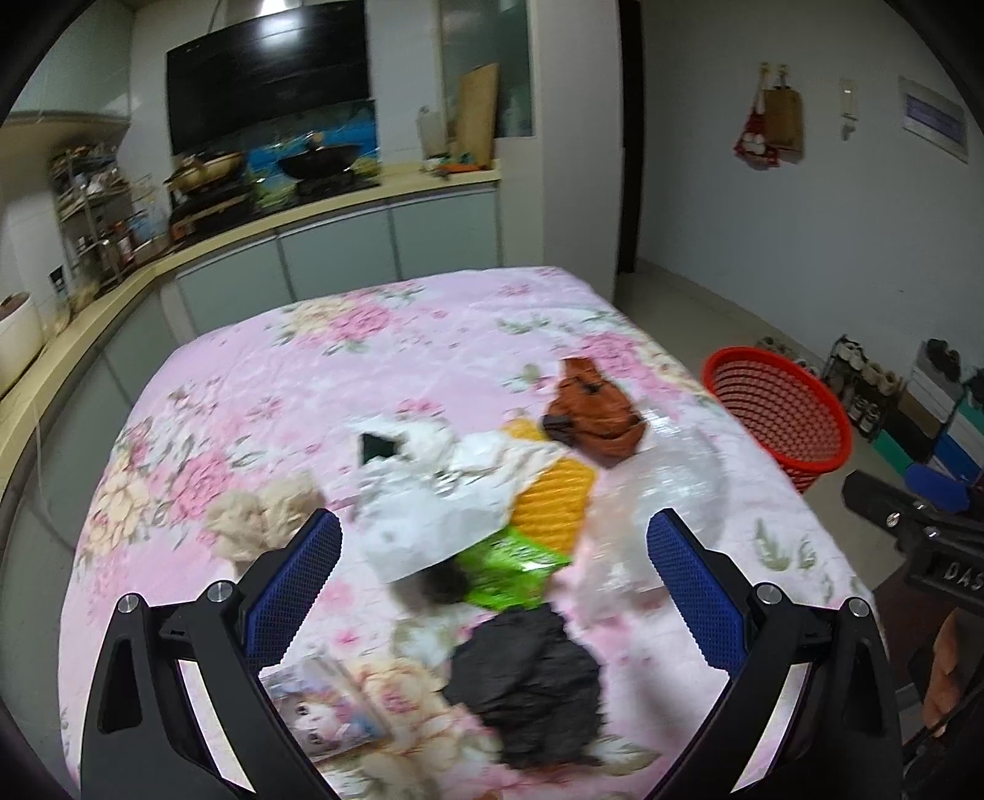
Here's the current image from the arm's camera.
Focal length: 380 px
Q1. Suppose the picture card @ column 326, row 711 leans over sideways onto the green wrapper. Which side of the picture card @ column 326, row 711 should be propped, right or left, camera's view?
A1. Right

Q2. From the camera's view, a person staring at the beige wad hears 'look at the green wrapper'. Which way do they turn, left or right?
A2. Right

Q3. Sorting items by how far they are from the camera, closest first, does the beige wad come after the picture card @ column 326, row 711?
A3. Yes

Q4. If this image were projected onto a see-through screen, is the beige wad on the right or left for viewers behind the screen?
A4. Right

